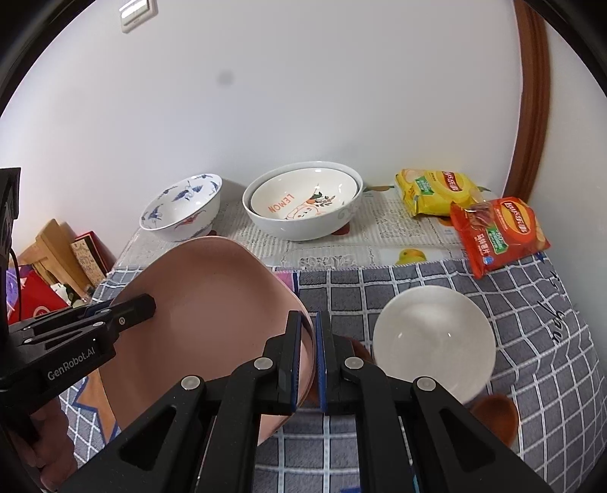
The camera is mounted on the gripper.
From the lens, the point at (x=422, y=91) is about 32.5 cm away.
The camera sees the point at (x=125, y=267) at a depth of 38.7 cm.
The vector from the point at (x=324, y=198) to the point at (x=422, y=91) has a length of 29.9 cm.
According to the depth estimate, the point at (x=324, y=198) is 42.8 cm from the camera.
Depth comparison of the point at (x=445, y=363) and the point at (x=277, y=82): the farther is the point at (x=277, y=82).
